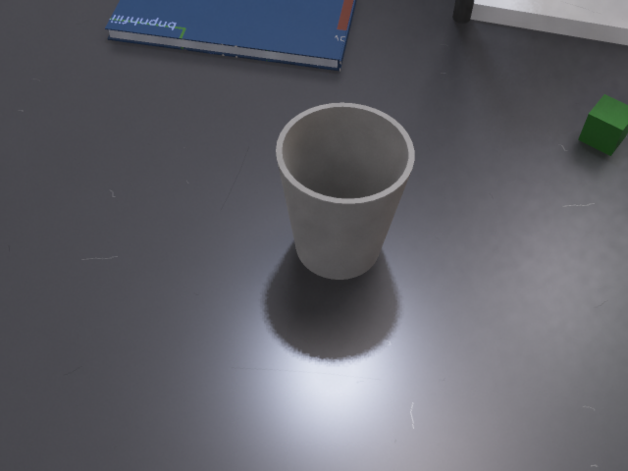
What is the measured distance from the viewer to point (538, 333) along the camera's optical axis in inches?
16.58

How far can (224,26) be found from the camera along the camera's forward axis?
1.821 ft

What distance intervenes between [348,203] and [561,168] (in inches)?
7.32

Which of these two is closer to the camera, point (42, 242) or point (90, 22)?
point (42, 242)

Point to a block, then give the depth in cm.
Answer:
[605, 125], 48.9 cm

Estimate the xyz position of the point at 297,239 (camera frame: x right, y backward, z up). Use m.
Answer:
(-0.009, -0.426, -0.002)

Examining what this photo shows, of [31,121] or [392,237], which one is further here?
[31,121]

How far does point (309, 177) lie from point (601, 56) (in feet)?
0.845

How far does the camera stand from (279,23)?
1.835ft

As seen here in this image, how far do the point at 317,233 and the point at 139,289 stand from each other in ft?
0.346

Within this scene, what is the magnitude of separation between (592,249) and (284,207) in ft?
0.587

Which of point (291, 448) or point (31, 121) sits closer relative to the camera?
point (291, 448)

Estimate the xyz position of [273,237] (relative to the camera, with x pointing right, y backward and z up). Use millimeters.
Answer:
(-23, -456, -1)

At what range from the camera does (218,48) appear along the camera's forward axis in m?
0.550

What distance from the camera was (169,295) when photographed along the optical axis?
0.430 m

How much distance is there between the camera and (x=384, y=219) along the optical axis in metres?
0.398

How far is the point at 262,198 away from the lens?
47.3 cm

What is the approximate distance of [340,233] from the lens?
0.395 meters
